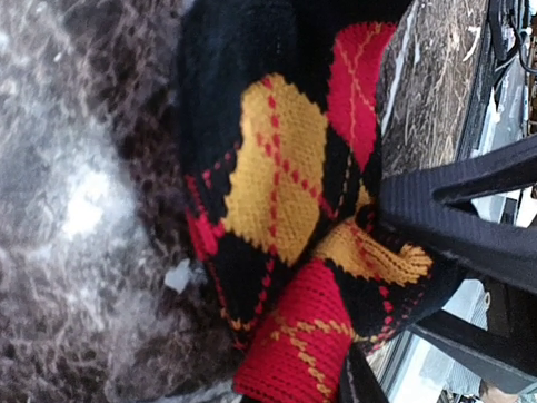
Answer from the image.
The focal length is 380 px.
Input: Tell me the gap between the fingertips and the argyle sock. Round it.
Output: The fingertips are 8 cm from the argyle sock.
